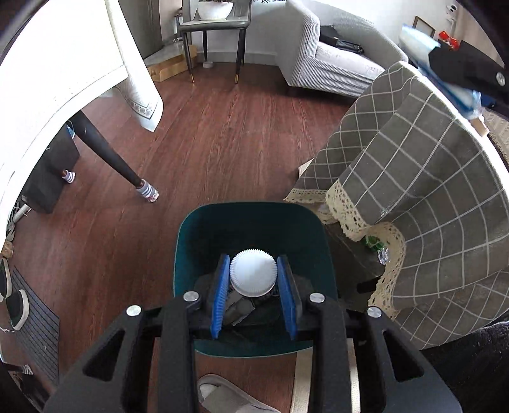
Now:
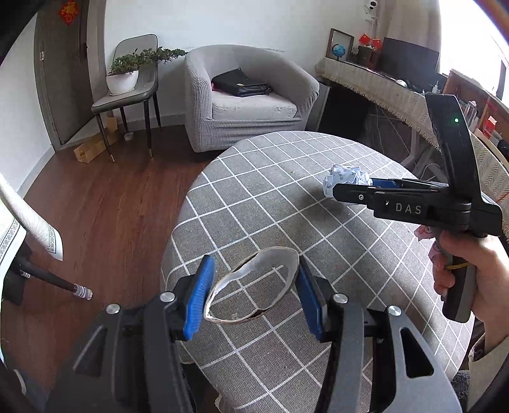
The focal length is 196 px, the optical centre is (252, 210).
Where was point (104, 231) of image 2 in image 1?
[183, 135]
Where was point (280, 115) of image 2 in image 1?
[372, 74]
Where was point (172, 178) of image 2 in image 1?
[262, 102]
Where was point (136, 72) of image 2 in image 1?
[230, 4]
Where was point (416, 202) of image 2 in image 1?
moved
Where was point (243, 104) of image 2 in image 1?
[343, 55]
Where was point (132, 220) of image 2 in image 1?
[219, 128]
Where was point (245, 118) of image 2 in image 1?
[343, 66]
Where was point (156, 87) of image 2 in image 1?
[250, 21]
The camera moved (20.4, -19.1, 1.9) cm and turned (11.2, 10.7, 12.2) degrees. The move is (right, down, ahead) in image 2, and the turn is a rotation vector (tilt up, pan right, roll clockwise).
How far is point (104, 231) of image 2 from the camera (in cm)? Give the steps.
Match in image 1: (183, 135)
Lens distortion: too large to triangulate
Depth ~ 72.2 cm
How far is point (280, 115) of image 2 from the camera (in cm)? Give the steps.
Match in image 1: (372, 74)
Lens distortion: too large to triangulate
Depth ~ 96.7 cm
